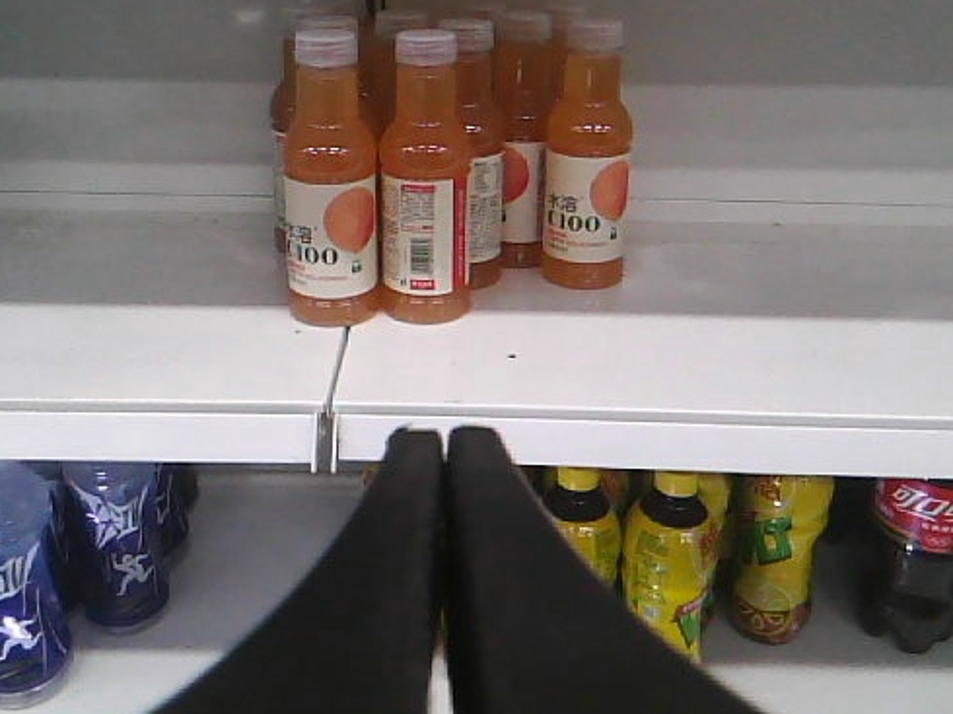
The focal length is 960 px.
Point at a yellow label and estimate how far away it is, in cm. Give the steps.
Pixel: (666, 559)
Edges: (623, 579), (707, 585)
Size in the image = √((707 − 623)² + (585 − 579)²) = 84 px
Real size ≈ 5.8 cm
Distance = focal length × real size ÷ size in the image = 960 × 5.8 ÷ 84 = 66.3 cm
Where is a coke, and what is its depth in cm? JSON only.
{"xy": [930, 520], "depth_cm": 73.8}
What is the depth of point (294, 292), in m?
0.67
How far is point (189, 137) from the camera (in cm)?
86.3
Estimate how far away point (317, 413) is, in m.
0.57
